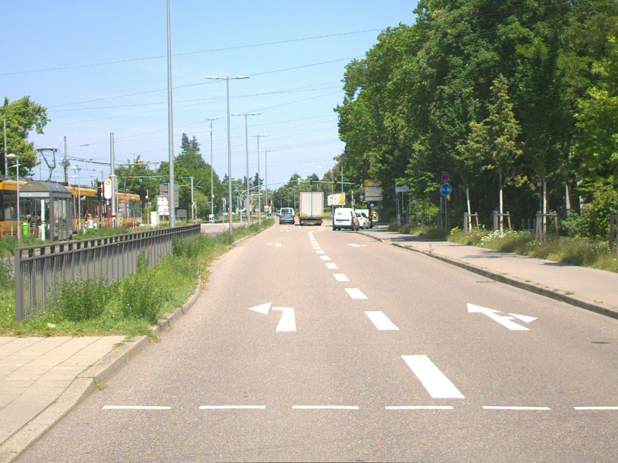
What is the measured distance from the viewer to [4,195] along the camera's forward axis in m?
65.0

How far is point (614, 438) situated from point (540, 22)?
2112 inches

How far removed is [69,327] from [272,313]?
480 cm

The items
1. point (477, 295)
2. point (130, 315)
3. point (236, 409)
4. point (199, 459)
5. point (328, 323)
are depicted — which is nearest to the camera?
point (199, 459)

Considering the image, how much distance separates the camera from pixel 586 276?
27.3m

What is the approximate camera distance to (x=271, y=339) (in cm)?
1529

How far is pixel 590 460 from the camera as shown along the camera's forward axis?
8066 millimetres

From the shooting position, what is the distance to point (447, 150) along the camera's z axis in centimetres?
7011

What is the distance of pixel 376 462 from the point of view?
26.0 ft

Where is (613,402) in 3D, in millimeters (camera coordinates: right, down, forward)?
(2398, 1344, 10448)

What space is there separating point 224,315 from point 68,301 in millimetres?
3751

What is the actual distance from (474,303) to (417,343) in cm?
679

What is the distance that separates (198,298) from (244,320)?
2.86m

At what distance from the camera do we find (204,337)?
15654 mm

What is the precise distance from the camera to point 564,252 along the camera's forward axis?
120 feet

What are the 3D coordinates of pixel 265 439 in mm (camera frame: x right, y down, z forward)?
(-283, 1355, 8677)

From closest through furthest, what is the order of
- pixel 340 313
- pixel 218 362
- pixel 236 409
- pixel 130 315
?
pixel 236 409 < pixel 218 362 < pixel 130 315 < pixel 340 313

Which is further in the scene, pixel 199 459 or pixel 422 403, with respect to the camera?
pixel 422 403

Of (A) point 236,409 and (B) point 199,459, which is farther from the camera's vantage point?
(A) point 236,409

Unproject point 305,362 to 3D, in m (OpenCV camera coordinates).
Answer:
(-0.03, 1.26, 12.82)

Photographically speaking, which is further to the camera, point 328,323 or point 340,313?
point 340,313

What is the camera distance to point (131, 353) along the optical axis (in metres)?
12.9

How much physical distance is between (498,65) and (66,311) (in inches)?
1736
